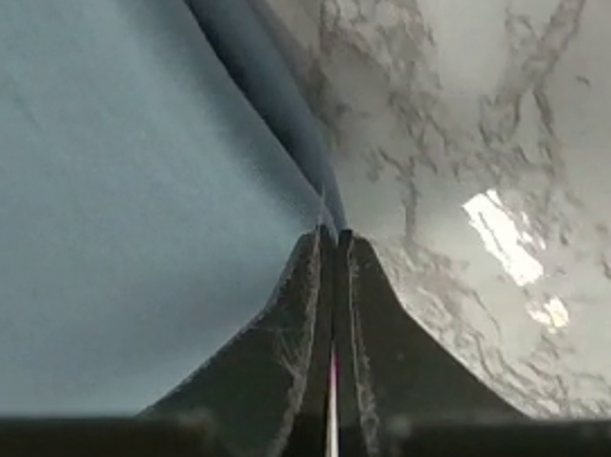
[request] How far does the surface at (x=48, y=217) lie from the point of view of this shot?
[reply] 23.9 centimeters
[request] Quick one: depth of the surface at (x=438, y=273)?
[reply] 18.0 centimeters
[request] Camera distance of the surface at (x=294, y=311)?
[reply] 10.9 centimeters
